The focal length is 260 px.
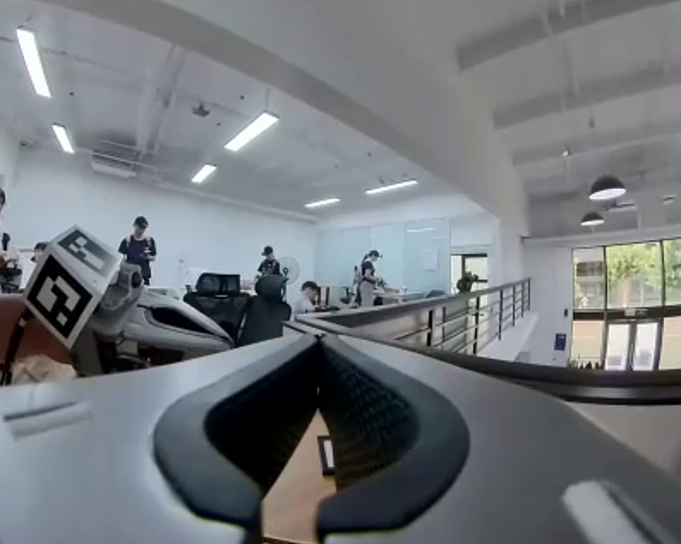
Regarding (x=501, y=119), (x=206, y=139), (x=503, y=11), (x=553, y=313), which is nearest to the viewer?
(x=503, y=11)

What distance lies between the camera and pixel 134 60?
1.851 metres

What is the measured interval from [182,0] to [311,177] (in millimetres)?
5846

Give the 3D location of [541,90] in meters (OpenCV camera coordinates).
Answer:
(2.984, -2.423, 2.627)

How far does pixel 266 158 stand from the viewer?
5.361 metres

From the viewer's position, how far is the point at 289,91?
1142 mm

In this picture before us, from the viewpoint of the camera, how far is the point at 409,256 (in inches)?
213.07

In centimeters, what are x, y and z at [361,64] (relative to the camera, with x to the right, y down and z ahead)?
(14.7, -125.4, 126.4)

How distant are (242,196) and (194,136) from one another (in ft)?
6.635

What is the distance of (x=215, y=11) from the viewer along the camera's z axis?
25.49 inches

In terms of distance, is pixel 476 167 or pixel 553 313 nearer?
pixel 476 167

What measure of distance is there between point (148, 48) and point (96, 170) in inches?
155.24

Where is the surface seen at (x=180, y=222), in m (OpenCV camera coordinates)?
(-3.764, -1.047, 5.409)

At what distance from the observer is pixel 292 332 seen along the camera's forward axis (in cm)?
108.9

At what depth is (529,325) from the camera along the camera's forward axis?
16.821ft

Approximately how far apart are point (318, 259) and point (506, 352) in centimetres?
455.3

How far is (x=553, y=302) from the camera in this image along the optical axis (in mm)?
5795

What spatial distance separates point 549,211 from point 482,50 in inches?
209.22

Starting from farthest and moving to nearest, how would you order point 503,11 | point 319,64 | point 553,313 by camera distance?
point 553,313 → point 503,11 → point 319,64

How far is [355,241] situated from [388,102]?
4.617 meters

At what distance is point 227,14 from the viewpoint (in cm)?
68.5

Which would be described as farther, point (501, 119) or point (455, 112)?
point (501, 119)
